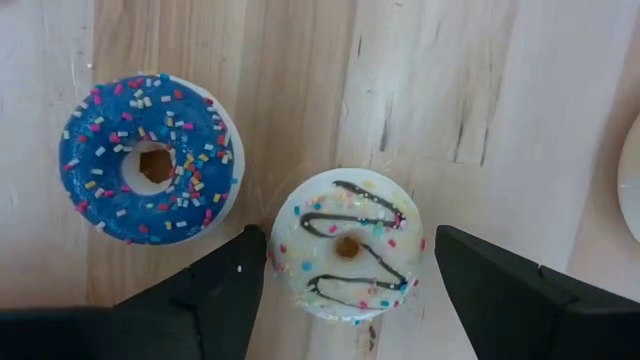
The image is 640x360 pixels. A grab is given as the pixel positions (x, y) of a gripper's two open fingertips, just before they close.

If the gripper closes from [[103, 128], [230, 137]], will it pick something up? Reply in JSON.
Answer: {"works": false, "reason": "too_narrow"}

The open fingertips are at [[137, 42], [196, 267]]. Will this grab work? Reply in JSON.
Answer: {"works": true}

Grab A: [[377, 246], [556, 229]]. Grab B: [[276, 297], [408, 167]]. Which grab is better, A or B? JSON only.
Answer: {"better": "B", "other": "finger_hits_object"}

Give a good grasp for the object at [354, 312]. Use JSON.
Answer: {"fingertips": [[252, 287], [439, 190]]}

